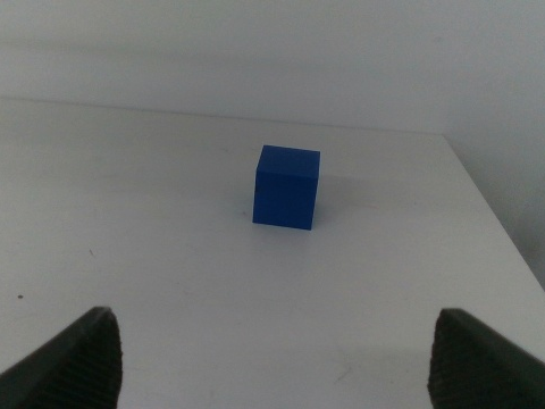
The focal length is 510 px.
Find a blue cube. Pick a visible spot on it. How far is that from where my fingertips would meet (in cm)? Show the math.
Where the fingertips would meet: pixel (280, 340), depth ≈ 11.9 cm
Blue cube: pixel (287, 186), depth ≈ 42.1 cm
Ahead = object depth − fingertip depth = 42.1 − 11.9 = 30.2 cm
Right of the fingertips ≈ 2.3 cm
Down from the fingertips ≈ -4.5 cm
Distance = √(ahead² + right² + down²) = √(30.2² + 2.3² + (-4.5)²) = 30.6 cm
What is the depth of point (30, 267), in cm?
37.0
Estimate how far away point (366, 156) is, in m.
0.579
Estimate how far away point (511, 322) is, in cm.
35.1
